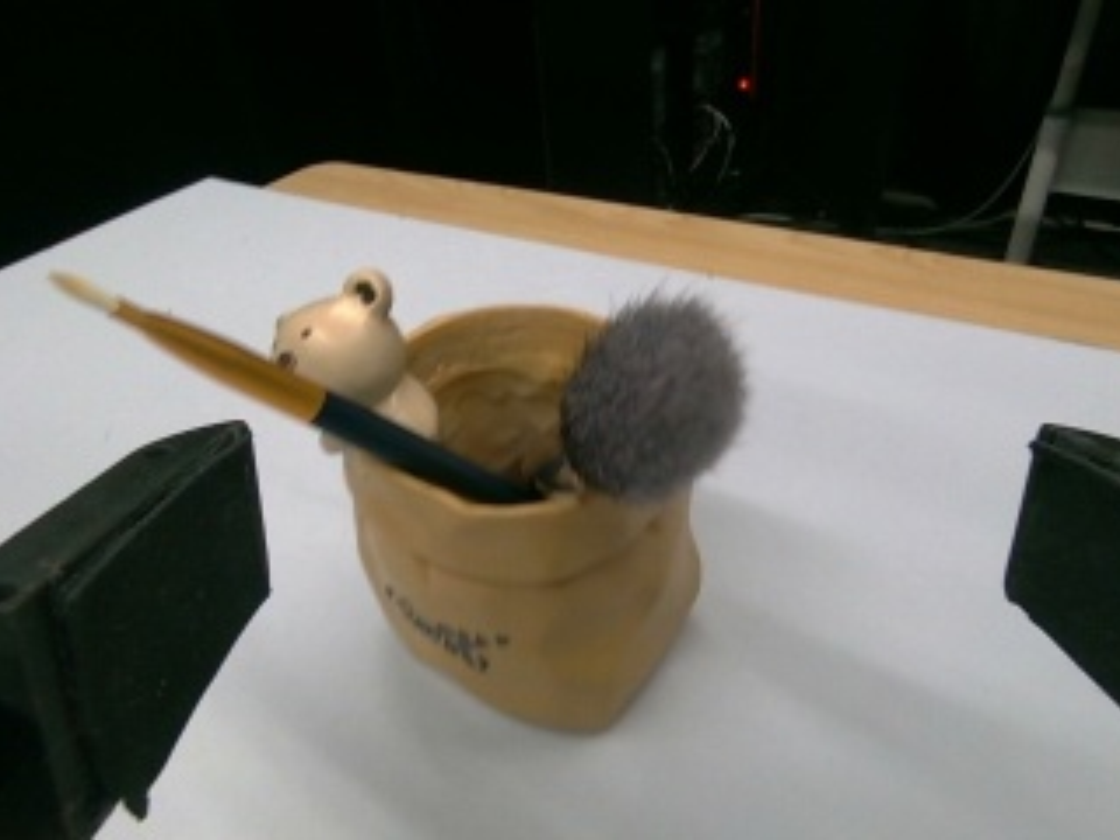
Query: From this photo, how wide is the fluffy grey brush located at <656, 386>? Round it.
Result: About 2 cm
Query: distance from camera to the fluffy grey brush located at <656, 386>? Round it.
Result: About 9 cm
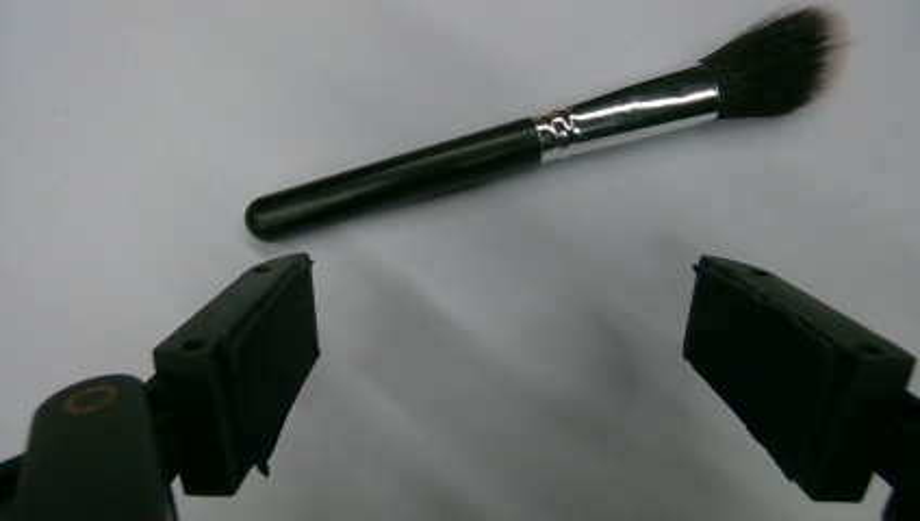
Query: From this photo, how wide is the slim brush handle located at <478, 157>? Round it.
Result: About 1 cm
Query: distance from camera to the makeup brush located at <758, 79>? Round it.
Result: About 11 cm
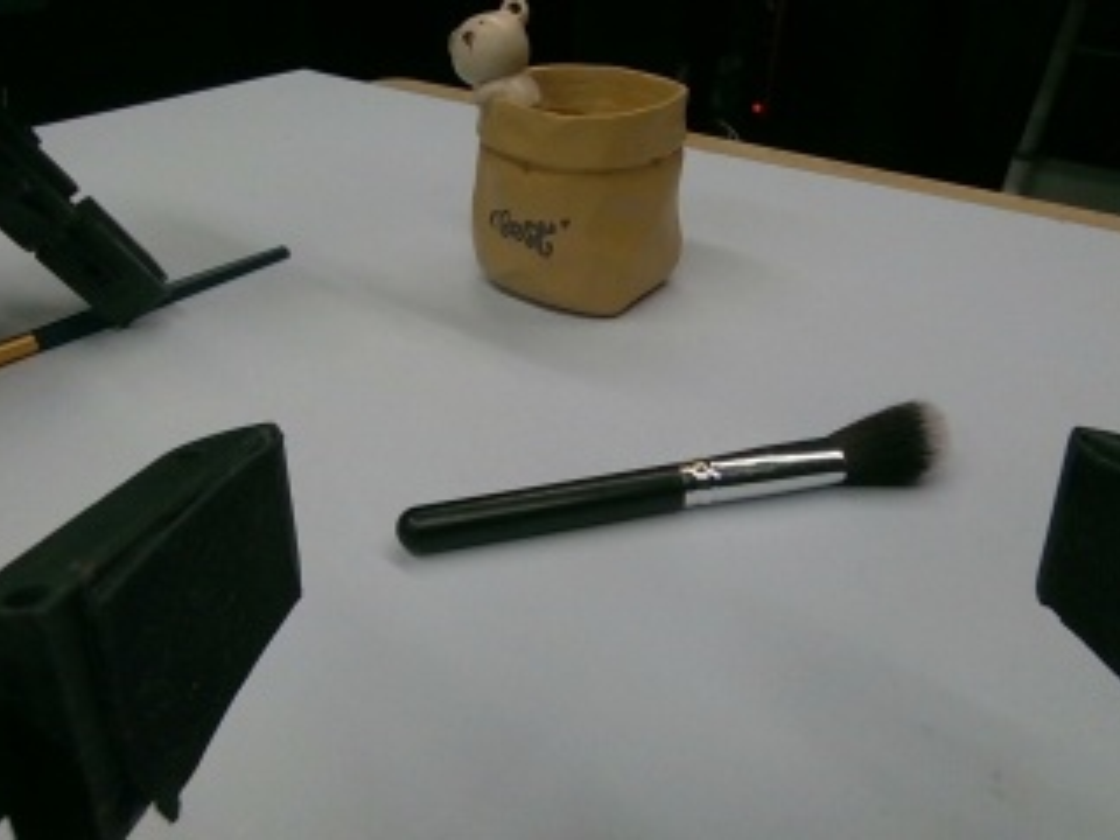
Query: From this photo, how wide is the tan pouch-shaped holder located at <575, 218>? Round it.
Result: About 8 cm
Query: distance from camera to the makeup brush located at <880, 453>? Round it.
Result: About 21 cm
